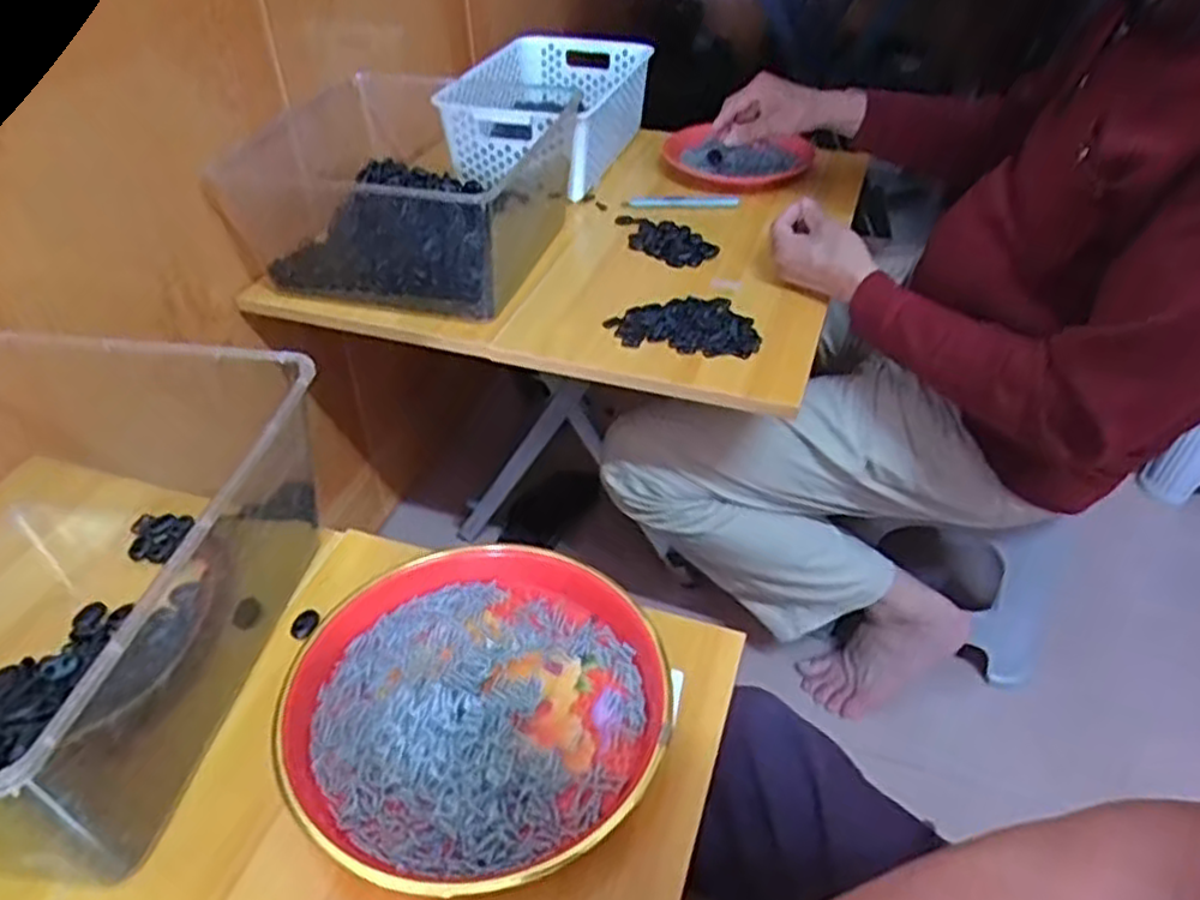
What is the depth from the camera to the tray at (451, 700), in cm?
48.9
